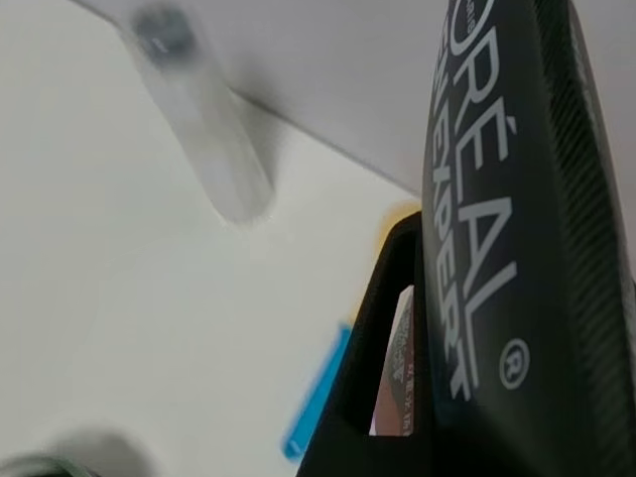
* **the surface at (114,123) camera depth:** 0.536 metres
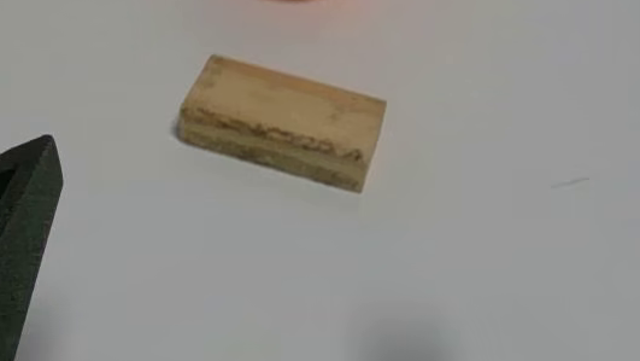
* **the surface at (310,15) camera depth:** 0.313 metres
